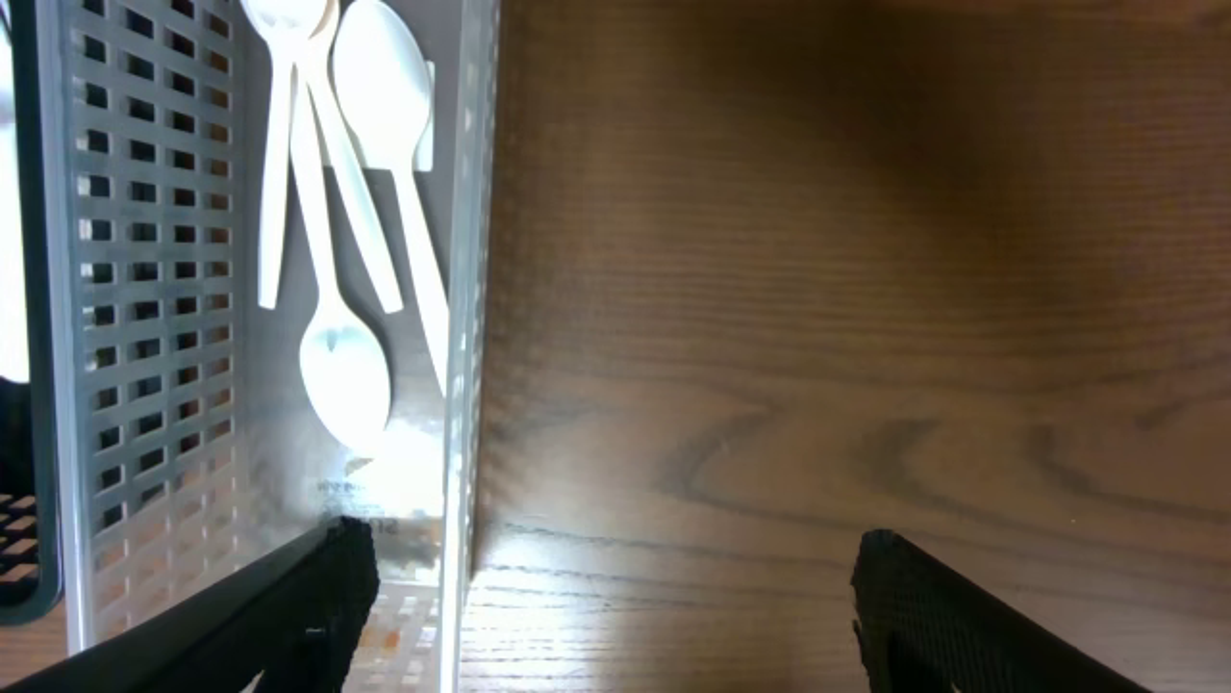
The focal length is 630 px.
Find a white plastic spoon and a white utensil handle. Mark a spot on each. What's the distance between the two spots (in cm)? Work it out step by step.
White plastic spoon: pixel (283, 35), depth: about 24.4 cm
White utensil handle: pixel (352, 185), depth: about 26.0 cm
Difference across the image: about 5.9 cm
Depth difference = 26.0 - 24.4 = 1.6 cm
Straight-line distance = sqrt(difference across the image^2 + depth difference^2) = sqrt(5.9^2 + 1.6^2) = 6.1 cm
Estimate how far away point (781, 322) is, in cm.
28.1
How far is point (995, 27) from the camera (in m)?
0.265
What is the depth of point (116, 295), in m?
0.200
